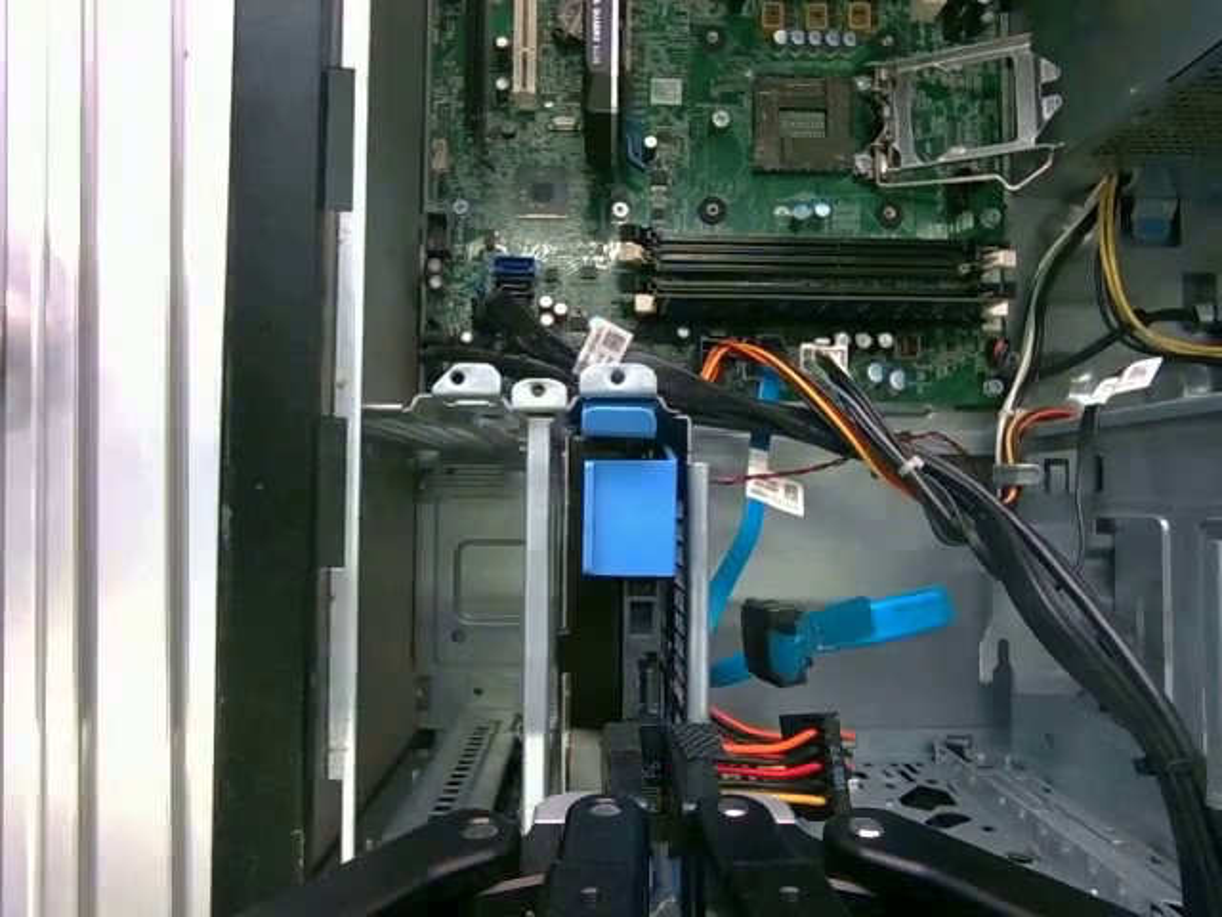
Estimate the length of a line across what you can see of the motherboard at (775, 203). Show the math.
Real span: about 24.3 cm
Edges: (428, 203), (1005, 203)
Apparent span = 1005 - 428 = 577 px
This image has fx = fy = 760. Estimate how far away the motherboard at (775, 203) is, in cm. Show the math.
Depth = focal length * real span / apparent span = 760 * 24.3 / 577 = 32.0 cm
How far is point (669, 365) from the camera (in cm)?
24.5
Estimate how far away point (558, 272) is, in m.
0.32
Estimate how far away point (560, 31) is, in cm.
31.1
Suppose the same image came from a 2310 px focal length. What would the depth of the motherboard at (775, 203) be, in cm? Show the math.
Depth = focal length * real span / apparent span = 2310 * 24.3 / 577 = 97.3 cm
